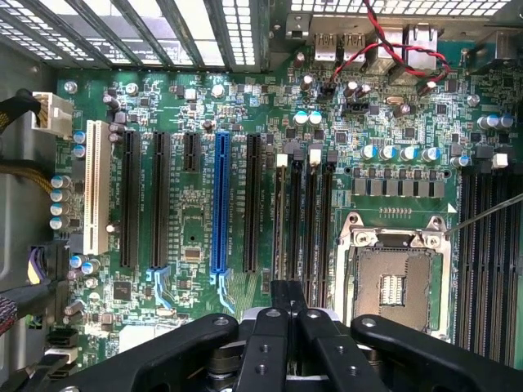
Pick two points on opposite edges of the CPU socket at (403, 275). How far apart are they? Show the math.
True span ≈ 7.6 cm
Edge pixels: (336, 273), (449, 278)
Span in pixels = sqrt((449 - 336)^2 + (278 - 273)^2) = 113 px
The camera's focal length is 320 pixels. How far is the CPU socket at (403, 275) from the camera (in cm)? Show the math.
Depth = focal length * true span / span in pixels = 320 * 7.6 / 113 = 21.5 cm
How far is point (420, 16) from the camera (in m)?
0.18
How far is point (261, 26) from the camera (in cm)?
15.8
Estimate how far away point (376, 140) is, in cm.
21.5
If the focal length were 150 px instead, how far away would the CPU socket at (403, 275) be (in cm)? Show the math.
Depth = focal length * true span / span in pixels = 150 * 7.6 / 113 = 10.1 cm
